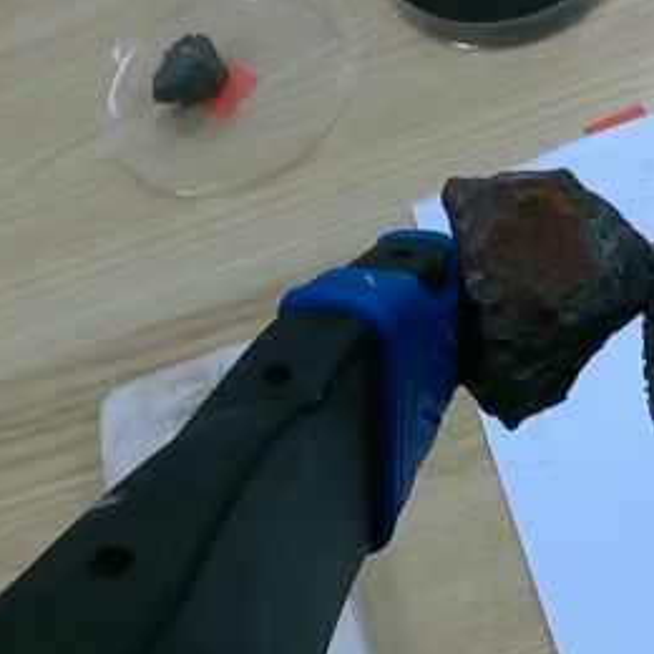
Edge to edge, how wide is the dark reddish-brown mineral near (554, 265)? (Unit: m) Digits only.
0.024

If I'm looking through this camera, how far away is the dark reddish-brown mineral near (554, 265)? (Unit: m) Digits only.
0.124

